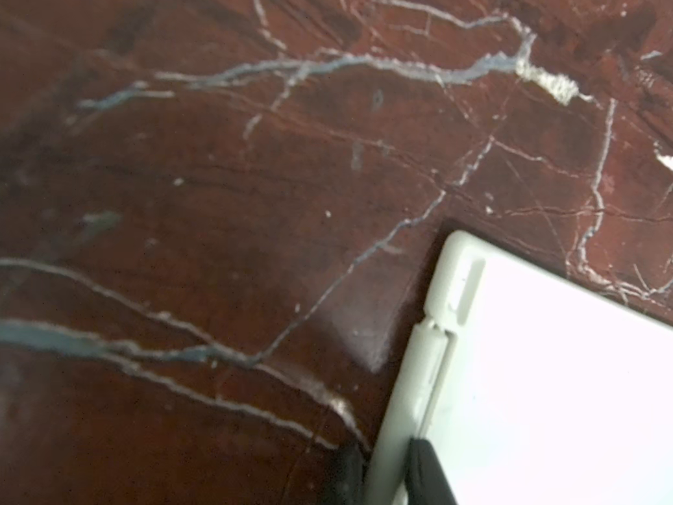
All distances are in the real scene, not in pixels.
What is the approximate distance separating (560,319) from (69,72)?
116mm

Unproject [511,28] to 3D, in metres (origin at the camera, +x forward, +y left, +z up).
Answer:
(0.092, -0.040, 0.048)

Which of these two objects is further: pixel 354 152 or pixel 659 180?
pixel 659 180

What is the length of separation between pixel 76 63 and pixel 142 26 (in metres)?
0.011

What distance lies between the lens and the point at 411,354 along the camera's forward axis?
0.099 metres

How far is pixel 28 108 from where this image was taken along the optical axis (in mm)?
70

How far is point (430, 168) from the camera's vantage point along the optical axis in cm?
9.3

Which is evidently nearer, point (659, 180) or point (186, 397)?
point (186, 397)

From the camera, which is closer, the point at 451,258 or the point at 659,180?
the point at 451,258

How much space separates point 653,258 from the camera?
12.3 cm

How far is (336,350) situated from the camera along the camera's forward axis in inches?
3.74

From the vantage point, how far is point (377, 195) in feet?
0.297

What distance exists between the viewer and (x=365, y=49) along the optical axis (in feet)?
0.274

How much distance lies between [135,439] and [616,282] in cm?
12.3

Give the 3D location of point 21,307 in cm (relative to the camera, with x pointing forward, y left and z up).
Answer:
(7.6, 4.9, -0.8)

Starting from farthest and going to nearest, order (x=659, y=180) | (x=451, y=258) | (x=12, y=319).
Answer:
(x=659, y=180), (x=451, y=258), (x=12, y=319)

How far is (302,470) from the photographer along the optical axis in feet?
0.323

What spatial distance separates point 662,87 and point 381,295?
0.322ft

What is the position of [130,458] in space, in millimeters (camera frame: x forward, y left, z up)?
(86, 36, -34)

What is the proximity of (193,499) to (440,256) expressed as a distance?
6.7cm

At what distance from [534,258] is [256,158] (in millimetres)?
72

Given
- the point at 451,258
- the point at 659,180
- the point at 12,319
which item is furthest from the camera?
the point at 659,180

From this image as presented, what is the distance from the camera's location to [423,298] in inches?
3.91
